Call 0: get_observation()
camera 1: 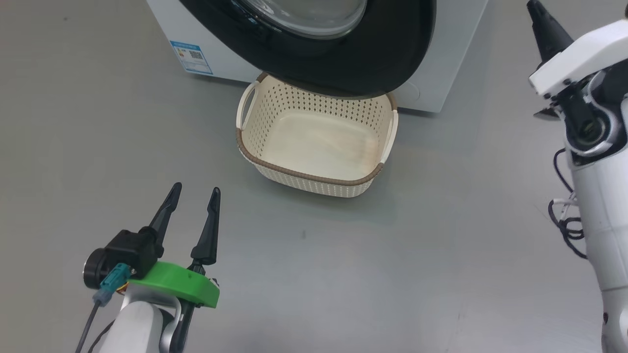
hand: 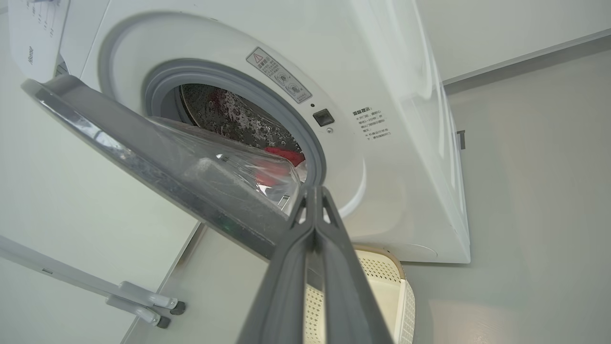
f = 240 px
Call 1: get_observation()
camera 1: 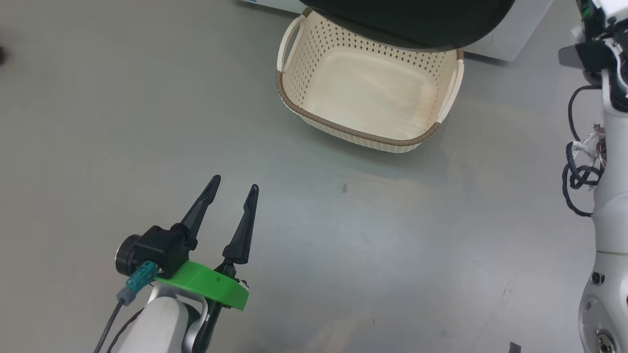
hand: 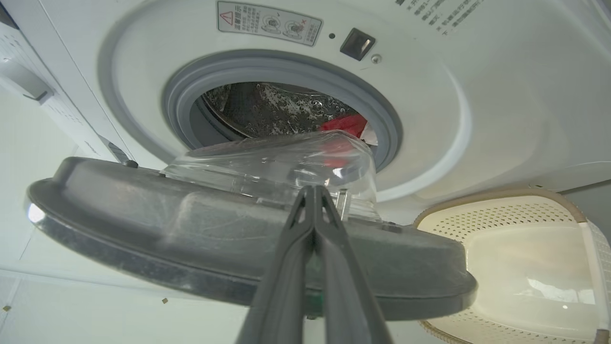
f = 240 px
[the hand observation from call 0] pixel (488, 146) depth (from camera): 625 millimetres
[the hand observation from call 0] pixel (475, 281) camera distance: 451 millimetres
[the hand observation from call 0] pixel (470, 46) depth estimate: 636 millimetres
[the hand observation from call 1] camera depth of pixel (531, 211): 291 millimetres
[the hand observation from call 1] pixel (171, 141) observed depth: 367 millimetres
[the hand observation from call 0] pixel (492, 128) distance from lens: 657 millimetres
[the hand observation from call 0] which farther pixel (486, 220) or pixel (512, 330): pixel (486, 220)
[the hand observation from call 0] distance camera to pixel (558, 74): 636 millimetres
